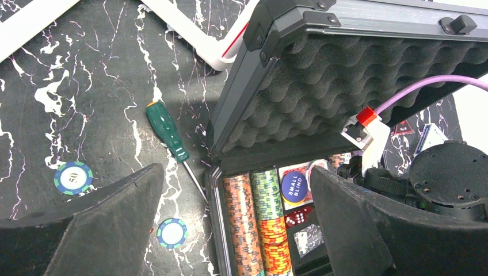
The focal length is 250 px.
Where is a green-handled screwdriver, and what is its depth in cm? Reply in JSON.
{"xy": [163, 125], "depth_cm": 32.4}
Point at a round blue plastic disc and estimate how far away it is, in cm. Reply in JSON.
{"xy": [293, 183], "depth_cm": 37.9}
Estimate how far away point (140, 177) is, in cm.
11.8
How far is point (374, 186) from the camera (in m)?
0.282
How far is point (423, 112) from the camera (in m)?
0.573
